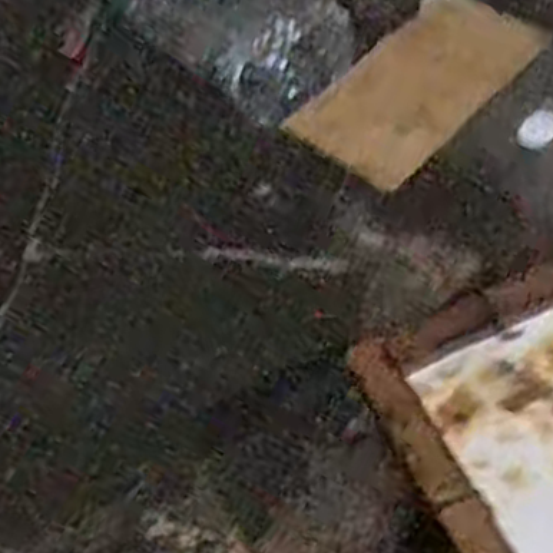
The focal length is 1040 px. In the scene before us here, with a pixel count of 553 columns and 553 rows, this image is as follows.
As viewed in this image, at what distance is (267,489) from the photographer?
2.388ft

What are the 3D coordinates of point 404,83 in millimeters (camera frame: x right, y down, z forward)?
(120, -180, 971)

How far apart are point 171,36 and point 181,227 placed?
195 mm

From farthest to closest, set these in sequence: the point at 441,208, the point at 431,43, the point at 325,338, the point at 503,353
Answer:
the point at 431,43
the point at 441,208
the point at 325,338
the point at 503,353

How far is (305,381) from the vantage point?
778 mm

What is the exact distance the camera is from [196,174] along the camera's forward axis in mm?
870

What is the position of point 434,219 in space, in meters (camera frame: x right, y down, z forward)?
(0.137, -0.049, 0.893)

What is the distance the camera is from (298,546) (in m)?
0.699

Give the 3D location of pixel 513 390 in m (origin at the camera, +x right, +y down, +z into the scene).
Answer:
(0.115, 0.055, 0.496)

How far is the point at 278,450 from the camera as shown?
2.454ft

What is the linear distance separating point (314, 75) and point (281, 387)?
32.6cm

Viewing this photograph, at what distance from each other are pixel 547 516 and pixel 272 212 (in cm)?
46.5

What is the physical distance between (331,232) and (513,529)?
45.2cm

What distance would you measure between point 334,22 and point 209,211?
0.256m

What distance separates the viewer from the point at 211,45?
37.11 inches

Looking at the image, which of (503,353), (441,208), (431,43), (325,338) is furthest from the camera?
(431,43)

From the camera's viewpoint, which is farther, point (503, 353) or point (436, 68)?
point (436, 68)

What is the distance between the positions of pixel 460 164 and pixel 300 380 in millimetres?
277

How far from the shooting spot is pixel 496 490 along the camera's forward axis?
46.3 cm

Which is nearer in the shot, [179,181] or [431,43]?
[179,181]

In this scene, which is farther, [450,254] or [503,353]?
[450,254]

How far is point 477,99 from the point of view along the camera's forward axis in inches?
37.94

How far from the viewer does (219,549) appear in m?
0.712
